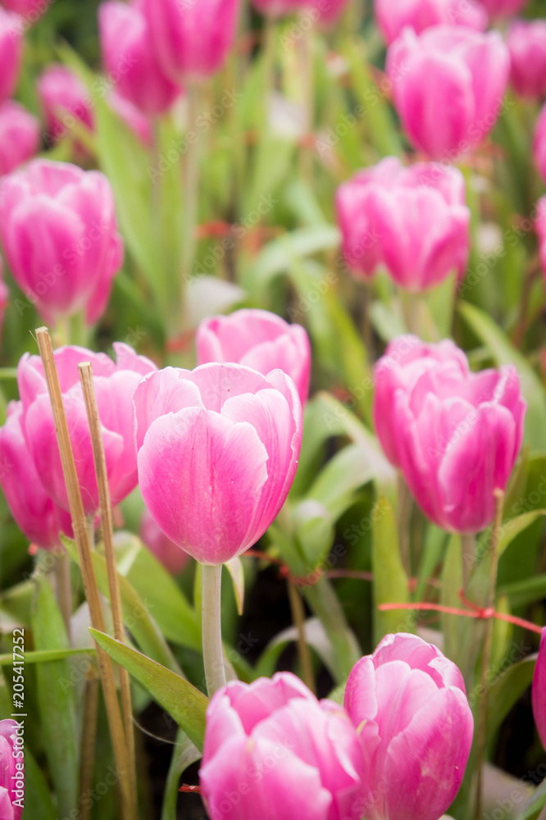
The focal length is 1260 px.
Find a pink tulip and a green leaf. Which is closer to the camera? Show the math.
Pink tulip: pixel (216, 454), depth ≈ 38.7 cm
Green leaf: pixel (388, 573), depth ≈ 51.1 cm
Depths: 38.7 < 51.1
Closer: pink tulip
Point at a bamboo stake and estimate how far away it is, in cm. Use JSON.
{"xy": [107, 552], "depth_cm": 41.6}
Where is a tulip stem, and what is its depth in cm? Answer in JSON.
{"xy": [212, 628], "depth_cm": 42.1}
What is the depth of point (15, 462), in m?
0.474
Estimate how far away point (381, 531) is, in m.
0.498
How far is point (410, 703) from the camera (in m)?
0.387
